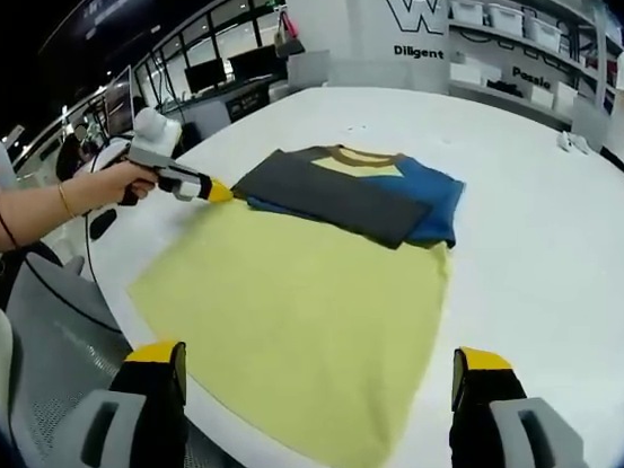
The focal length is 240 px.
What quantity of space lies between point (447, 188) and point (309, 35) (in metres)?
2.646

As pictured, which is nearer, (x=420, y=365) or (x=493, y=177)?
(x=420, y=365)

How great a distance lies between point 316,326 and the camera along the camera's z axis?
0.203 metres

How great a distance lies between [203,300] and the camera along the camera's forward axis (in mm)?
242

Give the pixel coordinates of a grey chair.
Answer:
(42, 342)

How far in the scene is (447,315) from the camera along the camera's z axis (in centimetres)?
18.5

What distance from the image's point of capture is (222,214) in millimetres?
351

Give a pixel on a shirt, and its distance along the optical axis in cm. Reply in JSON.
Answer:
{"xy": [301, 308], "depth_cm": 21.9}

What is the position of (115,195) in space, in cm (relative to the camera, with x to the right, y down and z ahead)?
(-27.7, -5.6, 24.9)

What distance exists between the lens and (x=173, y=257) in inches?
11.94

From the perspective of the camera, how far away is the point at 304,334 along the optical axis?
0.653ft

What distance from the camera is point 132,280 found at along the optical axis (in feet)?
0.937

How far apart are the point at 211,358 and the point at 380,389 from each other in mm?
155

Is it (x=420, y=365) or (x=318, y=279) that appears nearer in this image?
(x=420, y=365)

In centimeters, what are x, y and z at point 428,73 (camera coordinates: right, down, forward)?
(121.5, -170.2, 187.4)

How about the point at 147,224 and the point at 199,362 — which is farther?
the point at 147,224

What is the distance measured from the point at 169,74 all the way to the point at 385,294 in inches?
247.13

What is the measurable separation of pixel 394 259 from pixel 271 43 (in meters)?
3.985

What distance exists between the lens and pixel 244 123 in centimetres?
74.3
